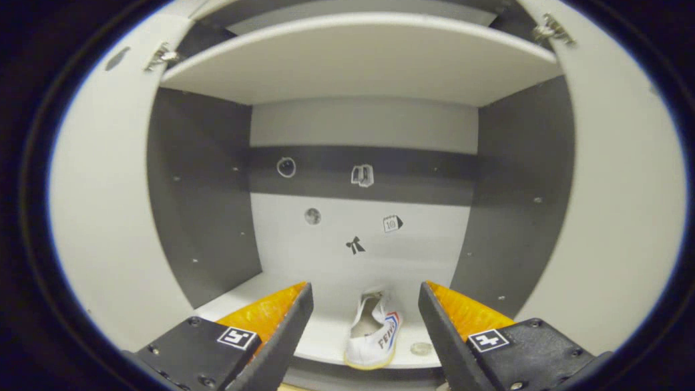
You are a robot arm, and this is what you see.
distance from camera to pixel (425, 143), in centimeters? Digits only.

38

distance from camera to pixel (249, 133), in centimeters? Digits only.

45

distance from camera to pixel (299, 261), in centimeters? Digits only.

50

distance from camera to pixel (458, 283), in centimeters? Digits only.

38

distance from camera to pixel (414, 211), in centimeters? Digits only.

41

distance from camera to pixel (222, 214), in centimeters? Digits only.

38

